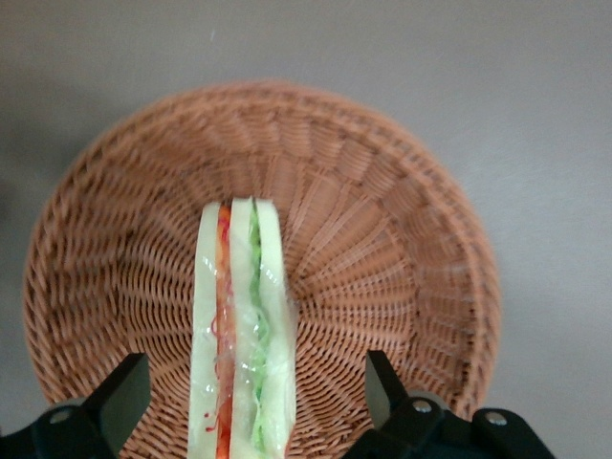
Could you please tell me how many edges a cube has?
Twelve edges
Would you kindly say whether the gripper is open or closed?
It is open
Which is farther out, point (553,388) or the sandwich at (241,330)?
point (553,388)
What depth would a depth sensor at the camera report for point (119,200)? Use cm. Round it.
~24 centimeters
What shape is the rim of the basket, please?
Round
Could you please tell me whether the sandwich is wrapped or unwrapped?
Wrapped in clear plastic
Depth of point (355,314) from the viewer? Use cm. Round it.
~26 centimeters
